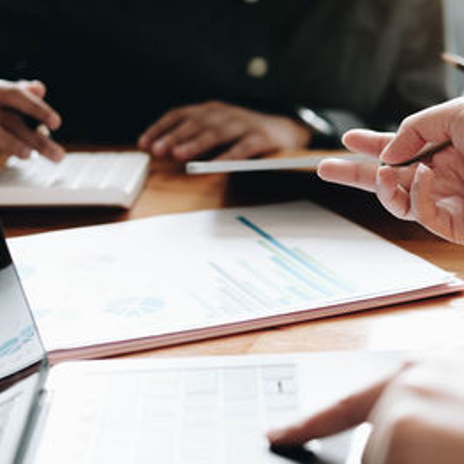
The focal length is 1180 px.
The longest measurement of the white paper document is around 290 mm.
